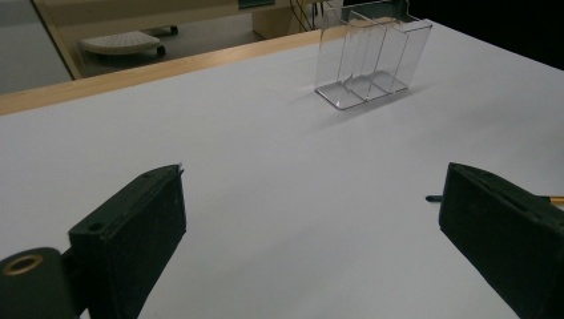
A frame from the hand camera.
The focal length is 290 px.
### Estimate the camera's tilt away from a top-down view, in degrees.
46 degrees.

